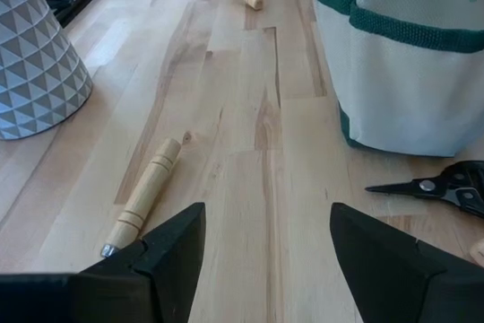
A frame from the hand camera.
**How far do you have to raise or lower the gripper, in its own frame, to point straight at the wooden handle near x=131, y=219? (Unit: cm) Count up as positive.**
-4.6

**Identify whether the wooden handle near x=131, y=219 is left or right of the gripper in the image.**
left

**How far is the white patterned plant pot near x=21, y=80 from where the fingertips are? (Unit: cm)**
28.0

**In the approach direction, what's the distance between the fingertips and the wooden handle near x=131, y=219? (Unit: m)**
0.073

